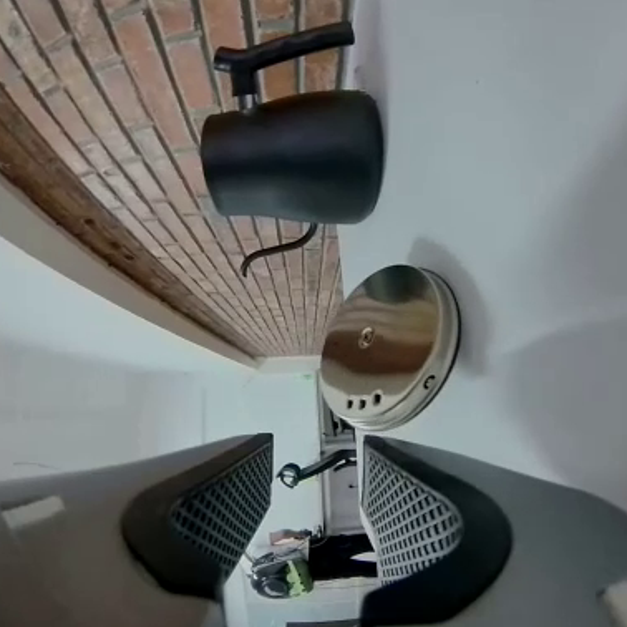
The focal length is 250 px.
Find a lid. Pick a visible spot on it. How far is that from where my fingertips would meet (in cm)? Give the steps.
Where the fingertips would meet: at (300, 438), depth ≈ 10.7 cm
Lid: at (388, 344), depth ≈ 11.3 cm
Forward = object depth - fingertip depth = 11.3 - 10.7 = 0.6 cm
Right of the fingertips ≈ 4.1 cm
Down from the fingertips ≈ -4.2 cm
Distance = √(forward² + right² + down²) = √(0.6² + 4.1² + (-4.2)²) = 5.9 cm
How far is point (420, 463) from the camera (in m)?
0.064
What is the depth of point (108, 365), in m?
2.301
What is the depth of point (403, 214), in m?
0.153
